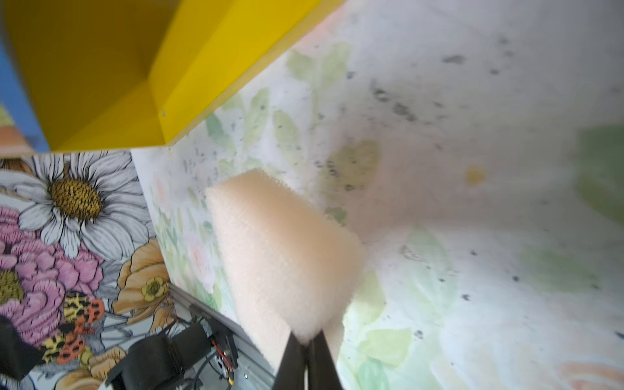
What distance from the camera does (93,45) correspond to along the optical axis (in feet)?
0.925

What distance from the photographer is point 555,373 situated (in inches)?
3.75

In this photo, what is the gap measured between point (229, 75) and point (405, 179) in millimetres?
168

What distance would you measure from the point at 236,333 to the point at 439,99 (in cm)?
39.1

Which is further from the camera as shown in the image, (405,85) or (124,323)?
(124,323)

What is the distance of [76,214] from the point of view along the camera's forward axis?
1.777ft

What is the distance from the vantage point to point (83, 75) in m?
0.276

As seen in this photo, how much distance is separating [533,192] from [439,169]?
3.4 centimetres

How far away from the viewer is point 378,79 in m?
0.116

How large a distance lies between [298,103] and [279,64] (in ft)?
0.104

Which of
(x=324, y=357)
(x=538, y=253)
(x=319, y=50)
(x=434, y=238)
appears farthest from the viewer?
(x=319, y=50)

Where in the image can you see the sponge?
[283, 257]

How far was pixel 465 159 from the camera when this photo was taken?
9.9 centimetres

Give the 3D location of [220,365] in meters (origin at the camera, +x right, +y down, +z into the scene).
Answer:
(-0.164, 0.286, 0.420)

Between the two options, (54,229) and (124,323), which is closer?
(54,229)

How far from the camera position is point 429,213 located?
0.114m

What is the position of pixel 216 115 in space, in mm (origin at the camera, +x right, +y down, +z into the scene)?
(-98, -93, 239)

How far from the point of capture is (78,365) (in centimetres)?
52.7
